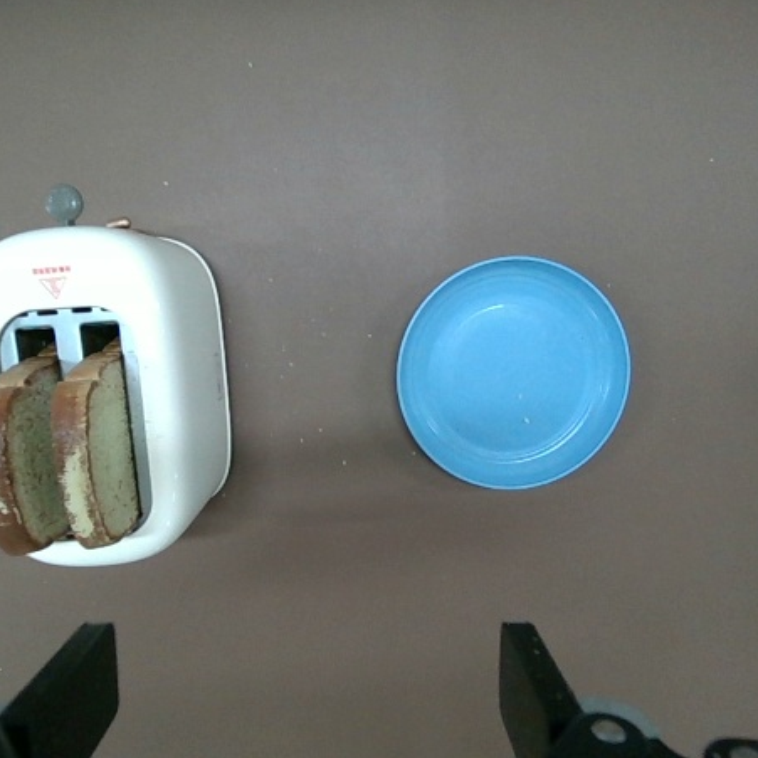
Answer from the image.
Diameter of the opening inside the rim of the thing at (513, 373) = 18.4 centimeters
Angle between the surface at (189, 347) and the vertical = 2 degrees
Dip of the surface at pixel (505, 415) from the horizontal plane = 1 degree
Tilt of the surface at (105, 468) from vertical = 2 degrees
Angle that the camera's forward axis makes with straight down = 7 degrees
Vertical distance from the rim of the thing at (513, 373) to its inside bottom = 1.3 centimeters
